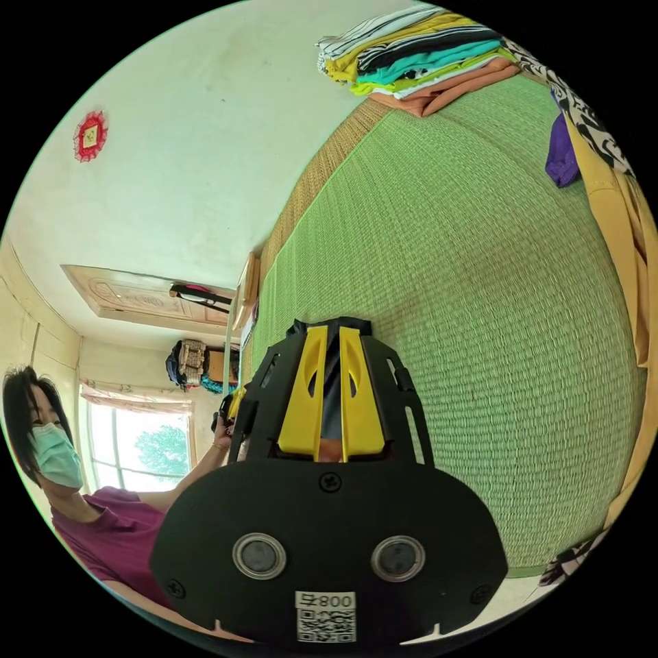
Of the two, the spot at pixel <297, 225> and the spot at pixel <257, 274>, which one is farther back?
the spot at pixel <257, 274>

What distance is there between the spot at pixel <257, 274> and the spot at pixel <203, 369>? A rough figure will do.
78 inches

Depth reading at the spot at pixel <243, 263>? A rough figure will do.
44 inches

